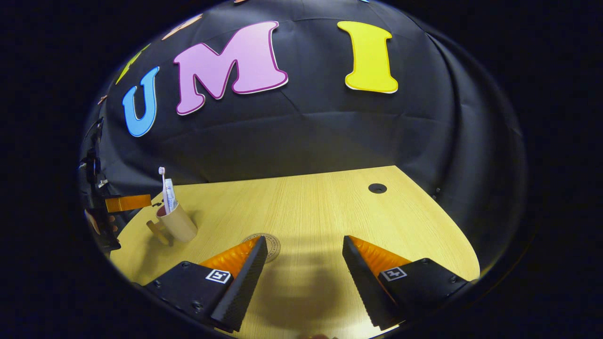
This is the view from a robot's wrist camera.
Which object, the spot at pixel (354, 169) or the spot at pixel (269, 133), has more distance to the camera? The spot at pixel (354, 169)
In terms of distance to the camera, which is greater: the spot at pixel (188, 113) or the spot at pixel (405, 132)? The spot at pixel (405, 132)
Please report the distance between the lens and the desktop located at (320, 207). Approximately 377 mm
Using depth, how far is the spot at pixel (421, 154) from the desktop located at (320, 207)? Approximately 469 mm
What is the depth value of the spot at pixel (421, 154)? Approximately 455 mm
